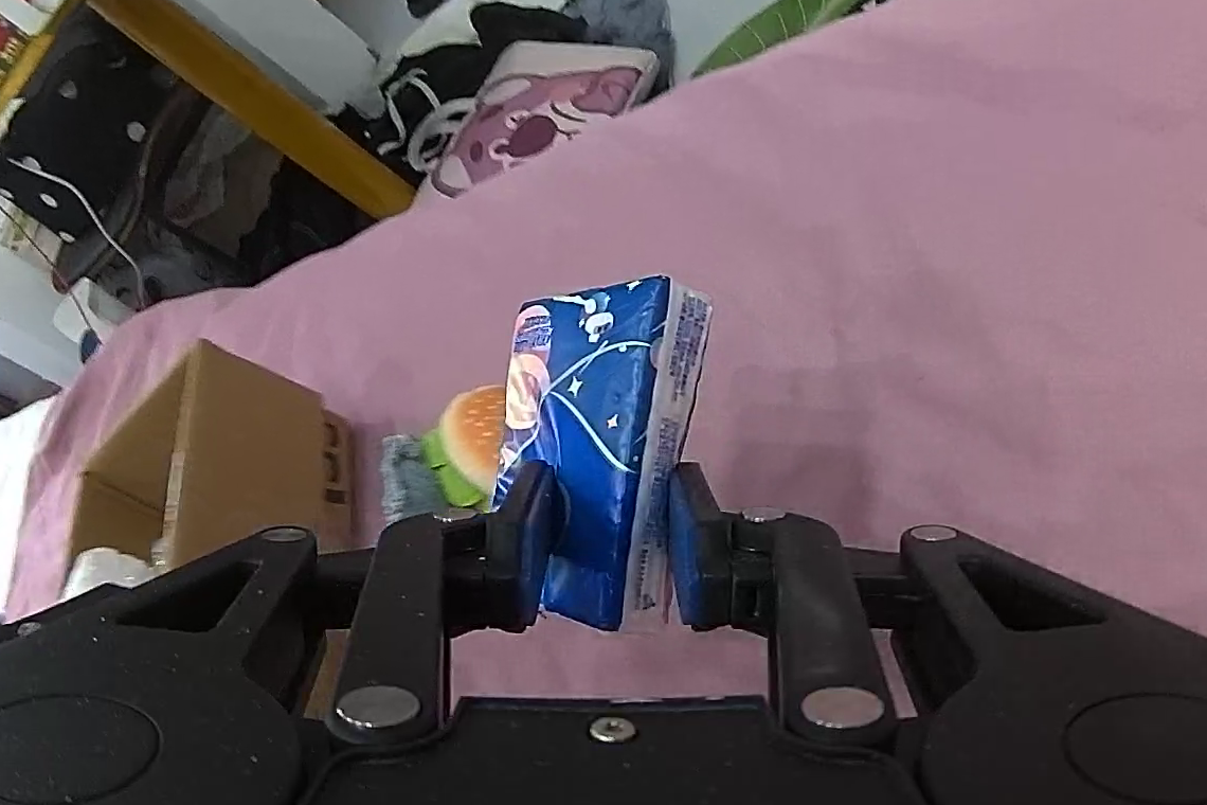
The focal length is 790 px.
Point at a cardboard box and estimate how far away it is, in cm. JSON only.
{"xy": [228, 452], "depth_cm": 29.8}
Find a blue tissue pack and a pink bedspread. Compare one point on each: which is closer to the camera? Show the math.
Blue tissue pack: at (604, 367), depth ≈ 13.6 cm
Pink bedspread: at (1063, 252), depth ≈ 20.3 cm
Compare the depths: 13.6 < 20.3
Closer: blue tissue pack
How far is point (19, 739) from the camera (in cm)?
4.1
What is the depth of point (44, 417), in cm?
70.7
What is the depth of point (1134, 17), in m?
0.215
